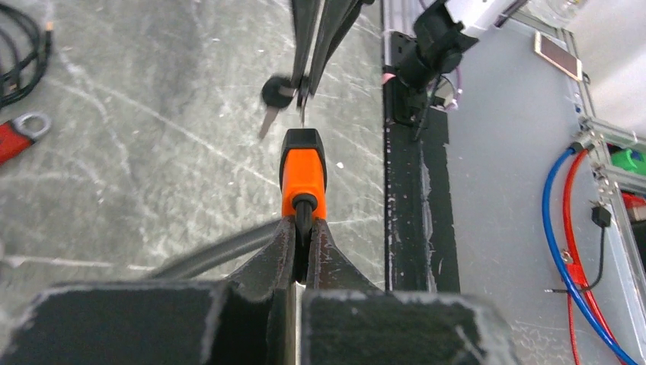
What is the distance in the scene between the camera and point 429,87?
0.585 metres

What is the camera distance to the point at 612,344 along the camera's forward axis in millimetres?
523

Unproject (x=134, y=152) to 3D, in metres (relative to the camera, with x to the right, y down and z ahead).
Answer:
(-0.229, -0.039, 0.398)

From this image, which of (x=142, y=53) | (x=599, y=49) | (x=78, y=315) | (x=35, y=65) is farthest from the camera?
(x=599, y=49)

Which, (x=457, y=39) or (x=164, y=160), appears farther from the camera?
(x=457, y=39)

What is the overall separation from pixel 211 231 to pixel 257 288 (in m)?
0.350

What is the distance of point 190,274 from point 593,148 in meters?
0.833

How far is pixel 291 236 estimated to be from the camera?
0.113 metres

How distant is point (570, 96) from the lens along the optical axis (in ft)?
2.533

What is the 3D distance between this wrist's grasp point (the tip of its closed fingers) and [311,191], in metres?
0.018

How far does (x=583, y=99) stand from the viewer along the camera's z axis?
78.7 centimetres

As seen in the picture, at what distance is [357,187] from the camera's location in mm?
489

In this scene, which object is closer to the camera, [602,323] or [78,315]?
[78,315]

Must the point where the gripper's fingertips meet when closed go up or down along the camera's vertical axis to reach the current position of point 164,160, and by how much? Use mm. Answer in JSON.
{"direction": "up", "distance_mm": 48}

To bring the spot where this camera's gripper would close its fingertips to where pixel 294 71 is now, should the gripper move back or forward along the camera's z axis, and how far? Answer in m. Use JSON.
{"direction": "forward", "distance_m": 0.060}

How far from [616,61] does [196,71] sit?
161.4 cm

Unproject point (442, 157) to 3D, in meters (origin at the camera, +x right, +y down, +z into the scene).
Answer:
(0.207, -0.047, 0.562)

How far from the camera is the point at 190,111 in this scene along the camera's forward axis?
440 mm

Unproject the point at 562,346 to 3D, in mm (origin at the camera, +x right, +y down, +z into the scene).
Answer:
(384, 259, 519)

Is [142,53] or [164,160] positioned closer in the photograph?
[164,160]

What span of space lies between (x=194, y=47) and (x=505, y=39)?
687 mm

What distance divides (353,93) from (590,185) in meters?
0.548

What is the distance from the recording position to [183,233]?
38.6 centimetres

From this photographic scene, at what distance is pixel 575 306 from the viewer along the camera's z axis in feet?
1.817

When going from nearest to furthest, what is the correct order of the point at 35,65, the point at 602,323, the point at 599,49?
the point at 35,65 → the point at 602,323 → the point at 599,49

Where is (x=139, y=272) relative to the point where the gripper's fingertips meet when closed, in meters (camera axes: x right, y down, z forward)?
(-0.194, 0.079, 0.209)
